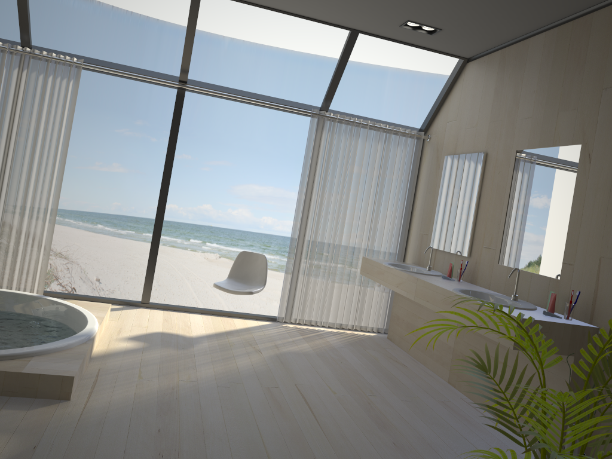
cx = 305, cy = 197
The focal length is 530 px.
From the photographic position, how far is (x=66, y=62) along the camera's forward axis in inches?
179

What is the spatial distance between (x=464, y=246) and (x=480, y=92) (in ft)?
4.41

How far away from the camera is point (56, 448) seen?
87.6 inches

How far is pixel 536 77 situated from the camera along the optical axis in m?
3.88

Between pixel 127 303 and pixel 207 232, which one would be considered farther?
pixel 207 232

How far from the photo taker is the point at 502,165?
13.5ft

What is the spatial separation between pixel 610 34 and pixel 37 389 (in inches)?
150

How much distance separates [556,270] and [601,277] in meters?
0.37

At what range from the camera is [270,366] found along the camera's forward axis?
3.79 m

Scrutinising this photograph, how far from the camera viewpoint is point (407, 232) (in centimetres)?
534

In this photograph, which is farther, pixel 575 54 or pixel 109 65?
pixel 109 65

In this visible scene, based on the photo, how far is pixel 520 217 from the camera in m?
3.80

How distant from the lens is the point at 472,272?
4262mm

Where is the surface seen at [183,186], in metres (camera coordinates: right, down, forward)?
(-3.45, -0.31, 14.95)

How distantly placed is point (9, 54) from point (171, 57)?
35.0 ft

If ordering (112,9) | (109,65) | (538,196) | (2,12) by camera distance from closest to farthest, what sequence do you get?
(538,196) → (109,65) → (2,12) → (112,9)

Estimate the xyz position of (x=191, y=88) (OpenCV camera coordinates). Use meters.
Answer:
(-1.04, -0.99, 4.80)

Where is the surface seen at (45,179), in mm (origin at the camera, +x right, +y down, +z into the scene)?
(-2229, -156, 4530)

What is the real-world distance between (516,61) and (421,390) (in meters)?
2.61

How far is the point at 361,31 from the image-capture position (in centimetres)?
461

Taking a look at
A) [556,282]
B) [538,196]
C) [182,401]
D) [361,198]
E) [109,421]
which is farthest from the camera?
[361,198]

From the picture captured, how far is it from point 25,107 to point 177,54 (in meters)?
10.9

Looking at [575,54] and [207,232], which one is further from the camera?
[207,232]
